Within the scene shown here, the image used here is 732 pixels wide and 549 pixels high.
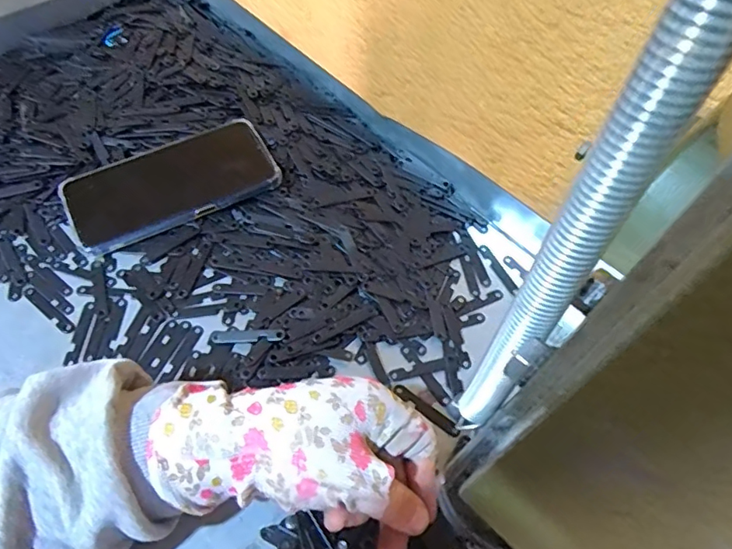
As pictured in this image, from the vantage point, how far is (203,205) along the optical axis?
42.4cm

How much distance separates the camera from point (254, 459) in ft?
0.809

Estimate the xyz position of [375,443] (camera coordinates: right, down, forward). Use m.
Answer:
(0.004, 0.086, 0.274)

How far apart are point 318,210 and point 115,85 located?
0.761 feet

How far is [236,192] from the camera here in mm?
433

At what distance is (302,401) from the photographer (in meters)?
0.261

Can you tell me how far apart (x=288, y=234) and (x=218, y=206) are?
0.061 m

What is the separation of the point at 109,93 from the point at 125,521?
1.301 feet

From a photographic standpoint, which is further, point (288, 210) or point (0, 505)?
point (288, 210)

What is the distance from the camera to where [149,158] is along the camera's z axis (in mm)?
444

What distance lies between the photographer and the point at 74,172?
44.0cm

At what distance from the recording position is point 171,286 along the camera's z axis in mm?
393

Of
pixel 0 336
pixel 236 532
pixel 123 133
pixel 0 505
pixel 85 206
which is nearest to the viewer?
pixel 0 505

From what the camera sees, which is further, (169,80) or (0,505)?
(169,80)

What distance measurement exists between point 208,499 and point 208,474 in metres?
0.022

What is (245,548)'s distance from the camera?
11.97 inches

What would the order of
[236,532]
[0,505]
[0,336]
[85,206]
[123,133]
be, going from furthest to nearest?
[123,133], [85,206], [0,336], [236,532], [0,505]

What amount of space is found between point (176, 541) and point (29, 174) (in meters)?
0.321

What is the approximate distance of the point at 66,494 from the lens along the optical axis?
0.775 feet

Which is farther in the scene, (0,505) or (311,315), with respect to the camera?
(311,315)

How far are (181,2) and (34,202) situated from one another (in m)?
0.284

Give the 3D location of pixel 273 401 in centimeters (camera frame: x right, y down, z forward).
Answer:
(-4.6, 6.3, 26.2)

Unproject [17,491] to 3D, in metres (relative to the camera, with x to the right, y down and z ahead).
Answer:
(-0.159, 0.099, 0.236)
